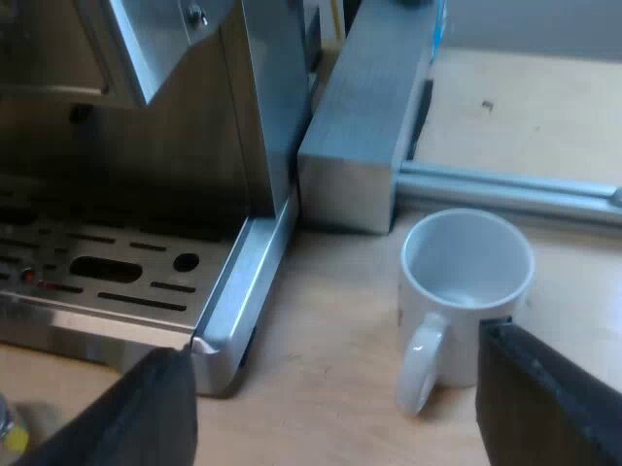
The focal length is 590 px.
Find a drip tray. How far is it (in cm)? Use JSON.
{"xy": [107, 277], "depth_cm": 43.7}
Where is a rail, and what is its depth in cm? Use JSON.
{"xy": [505, 189], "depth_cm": 50.1}
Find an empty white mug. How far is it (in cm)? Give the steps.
Position in the image: (466, 282)
Endpoints: (464, 385), (467, 209)
Apparent size = sqrt((467 - 464)^2 + (385 - 209)^2) = 176 px
Actual size ≈ 12.1 cm
Depth = focal length * actual size / apparent size = 590 * 12.1 / 176 = 40.6 cm
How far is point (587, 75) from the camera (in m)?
0.647
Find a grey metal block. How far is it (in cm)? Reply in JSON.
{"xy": [364, 126], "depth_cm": 48.8}
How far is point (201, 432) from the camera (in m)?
0.407
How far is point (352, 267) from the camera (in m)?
0.493
